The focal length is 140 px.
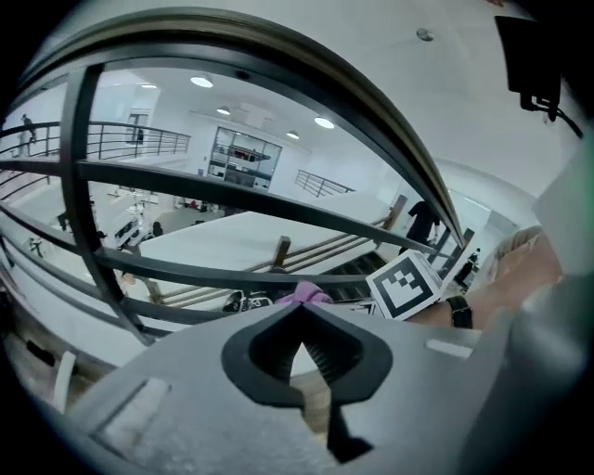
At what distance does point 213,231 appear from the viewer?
1678 mm

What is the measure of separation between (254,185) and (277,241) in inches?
256.09

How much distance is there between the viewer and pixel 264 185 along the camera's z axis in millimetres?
7654

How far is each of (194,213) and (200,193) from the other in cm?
809.0

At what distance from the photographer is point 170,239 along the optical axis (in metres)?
1.52

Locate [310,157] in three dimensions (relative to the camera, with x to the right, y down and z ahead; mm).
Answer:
(574, -3903, 6798)

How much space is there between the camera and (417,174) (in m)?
0.25

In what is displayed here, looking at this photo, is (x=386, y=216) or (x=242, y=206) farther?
(x=386, y=216)

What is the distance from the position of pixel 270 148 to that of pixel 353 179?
16.871 feet

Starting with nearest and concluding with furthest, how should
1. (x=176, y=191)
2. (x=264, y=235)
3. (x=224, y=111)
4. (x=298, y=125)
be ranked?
(x=176, y=191) < (x=264, y=235) < (x=224, y=111) < (x=298, y=125)

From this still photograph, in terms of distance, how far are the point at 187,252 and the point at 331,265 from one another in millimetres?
2410

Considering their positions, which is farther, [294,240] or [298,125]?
[298,125]

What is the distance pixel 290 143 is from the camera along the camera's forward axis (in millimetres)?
6504

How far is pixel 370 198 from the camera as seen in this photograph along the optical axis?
7.214ft

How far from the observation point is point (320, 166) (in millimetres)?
5704

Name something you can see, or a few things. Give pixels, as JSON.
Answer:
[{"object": "handrail", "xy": [307, 70]}, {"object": "cloth", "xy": [305, 295]}]

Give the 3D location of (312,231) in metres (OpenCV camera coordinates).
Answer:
(0.197, -0.010, 2.130)

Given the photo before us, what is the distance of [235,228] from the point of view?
175.3 cm
